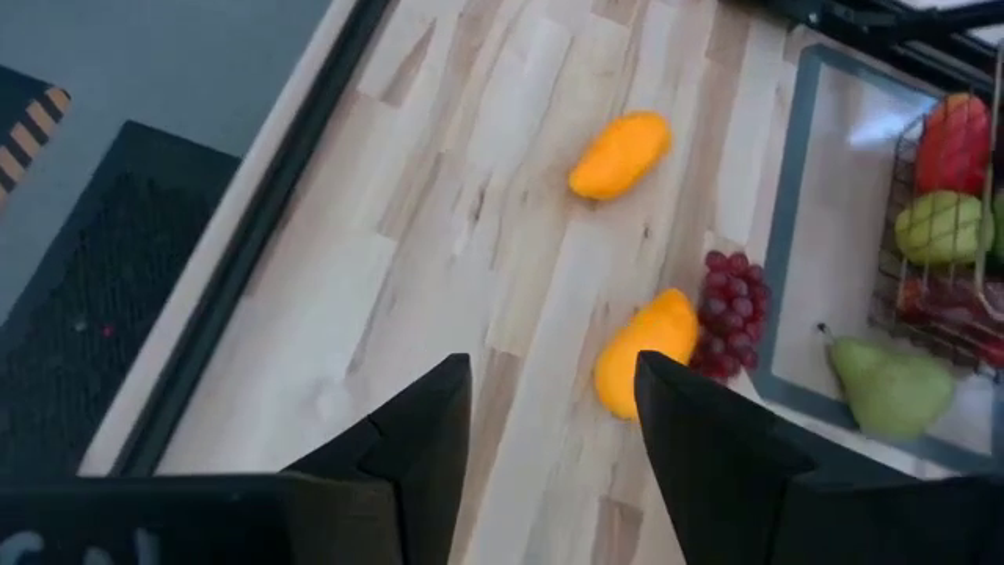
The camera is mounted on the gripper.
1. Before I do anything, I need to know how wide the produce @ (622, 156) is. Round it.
0.05 m
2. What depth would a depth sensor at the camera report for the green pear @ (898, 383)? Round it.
0.42 m
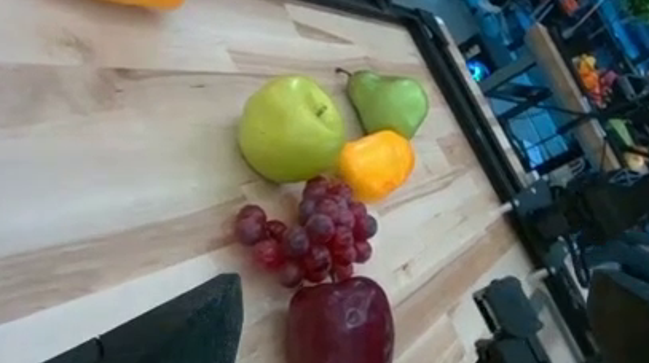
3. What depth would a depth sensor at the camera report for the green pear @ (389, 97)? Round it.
0.51 m
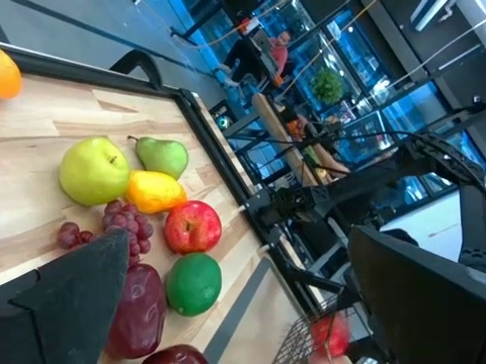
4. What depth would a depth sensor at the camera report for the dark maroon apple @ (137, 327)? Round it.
0.29 m
